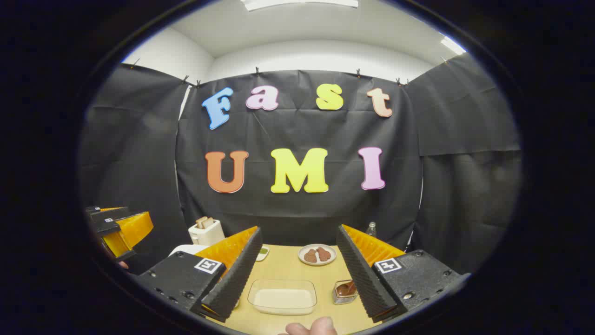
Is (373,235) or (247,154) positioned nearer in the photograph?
(373,235)

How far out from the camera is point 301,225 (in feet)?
2.966

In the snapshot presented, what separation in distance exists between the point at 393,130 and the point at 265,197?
3.512 ft

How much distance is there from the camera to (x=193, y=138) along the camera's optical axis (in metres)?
0.850

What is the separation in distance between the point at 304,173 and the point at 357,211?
1.495 ft

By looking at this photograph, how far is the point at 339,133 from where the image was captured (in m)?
0.957

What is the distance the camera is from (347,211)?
89.9cm

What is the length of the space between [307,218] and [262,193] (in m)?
0.344

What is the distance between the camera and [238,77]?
3.054 ft

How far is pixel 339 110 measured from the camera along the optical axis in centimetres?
96.2

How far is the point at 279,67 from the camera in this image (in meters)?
0.998

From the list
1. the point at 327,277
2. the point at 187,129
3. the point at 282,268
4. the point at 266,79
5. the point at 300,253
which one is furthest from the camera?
the point at 266,79

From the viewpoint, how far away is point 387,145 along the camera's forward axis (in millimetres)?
914

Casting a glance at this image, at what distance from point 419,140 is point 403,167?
12.88 inches

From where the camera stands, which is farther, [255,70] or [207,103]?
[255,70]

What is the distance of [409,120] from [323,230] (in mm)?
1186

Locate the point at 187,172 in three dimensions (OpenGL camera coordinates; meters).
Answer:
(-0.783, -0.014, -0.831)

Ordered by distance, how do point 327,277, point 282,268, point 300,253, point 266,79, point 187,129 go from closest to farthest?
point 327,277 < point 282,268 < point 300,253 < point 187,129 < point 266,79

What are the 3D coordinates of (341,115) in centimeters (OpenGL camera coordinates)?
(30.3, 44.0, -95.8)

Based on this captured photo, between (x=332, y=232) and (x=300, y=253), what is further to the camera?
(x=332, y=232)

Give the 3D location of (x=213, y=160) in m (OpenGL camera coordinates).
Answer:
(-0.590, 0.077, -0.905)

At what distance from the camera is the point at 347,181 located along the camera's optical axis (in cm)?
91.6

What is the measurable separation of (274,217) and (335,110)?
3.045ft
